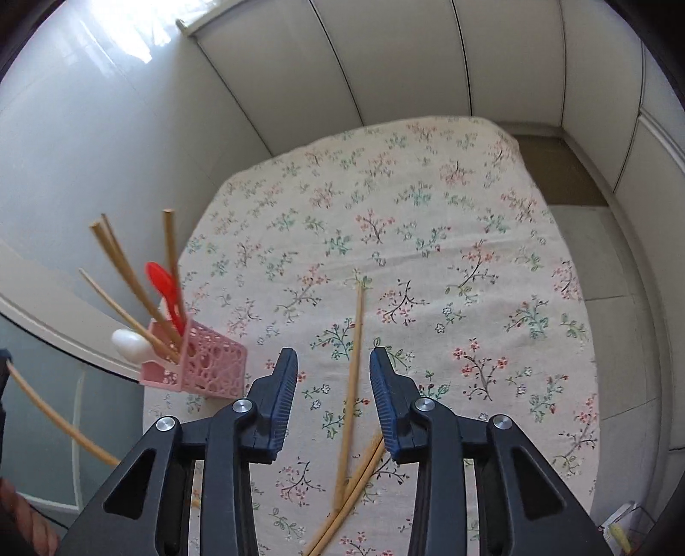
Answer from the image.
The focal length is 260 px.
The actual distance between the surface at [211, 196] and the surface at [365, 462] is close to 761 mm.
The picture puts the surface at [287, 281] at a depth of 341 mm.
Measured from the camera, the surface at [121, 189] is 409 mm away.
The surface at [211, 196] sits 688 mm from the camera.
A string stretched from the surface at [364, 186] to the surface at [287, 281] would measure 180 mm.
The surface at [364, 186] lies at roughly 371 mm from the camera.
